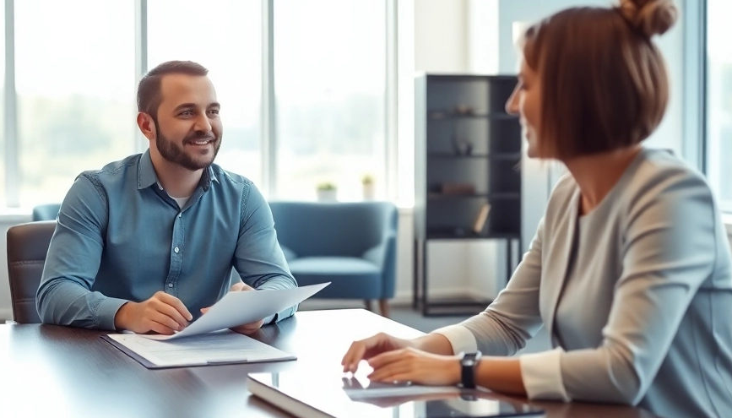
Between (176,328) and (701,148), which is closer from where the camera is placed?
(176,328)

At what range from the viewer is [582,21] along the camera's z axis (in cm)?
149

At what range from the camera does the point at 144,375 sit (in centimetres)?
172

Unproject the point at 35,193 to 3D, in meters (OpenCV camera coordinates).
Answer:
(-2.12, -0.10, 6.99)

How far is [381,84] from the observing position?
770 cm

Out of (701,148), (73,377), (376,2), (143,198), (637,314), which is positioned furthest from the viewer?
(376,2)

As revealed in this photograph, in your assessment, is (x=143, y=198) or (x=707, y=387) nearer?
(x=707, y=387)

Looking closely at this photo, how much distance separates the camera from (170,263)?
8.21 feet

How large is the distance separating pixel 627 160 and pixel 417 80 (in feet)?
18.0

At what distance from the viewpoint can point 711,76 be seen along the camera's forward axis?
6343 mm

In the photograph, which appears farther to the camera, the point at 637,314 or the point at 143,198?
the point at 143,198

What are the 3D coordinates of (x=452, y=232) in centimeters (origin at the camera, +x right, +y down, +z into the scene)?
(55, 15, 703)

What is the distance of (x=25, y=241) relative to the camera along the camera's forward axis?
2.55 meters

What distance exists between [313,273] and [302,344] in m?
4.14

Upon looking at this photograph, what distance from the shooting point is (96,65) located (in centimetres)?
706

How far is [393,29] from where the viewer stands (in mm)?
7672

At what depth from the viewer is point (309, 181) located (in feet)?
24.8

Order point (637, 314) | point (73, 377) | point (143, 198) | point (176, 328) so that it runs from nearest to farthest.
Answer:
point (637, 314)
point (73, 377)
point (176, 328)
point (143, 198)

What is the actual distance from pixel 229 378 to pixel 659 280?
67 centimetres

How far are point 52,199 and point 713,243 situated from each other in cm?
606

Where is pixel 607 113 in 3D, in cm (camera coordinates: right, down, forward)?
(33, -13, 149)

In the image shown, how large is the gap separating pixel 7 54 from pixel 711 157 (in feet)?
14.2

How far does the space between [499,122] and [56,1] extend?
2959 millimetres
